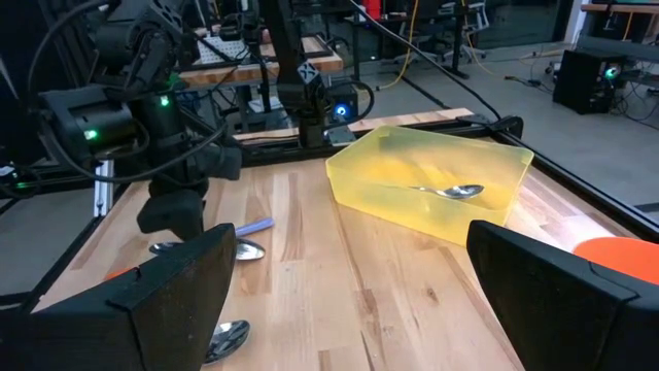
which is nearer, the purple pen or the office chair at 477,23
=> purple pen
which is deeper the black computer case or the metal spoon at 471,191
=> black computer case
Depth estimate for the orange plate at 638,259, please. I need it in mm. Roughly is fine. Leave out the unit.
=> 331
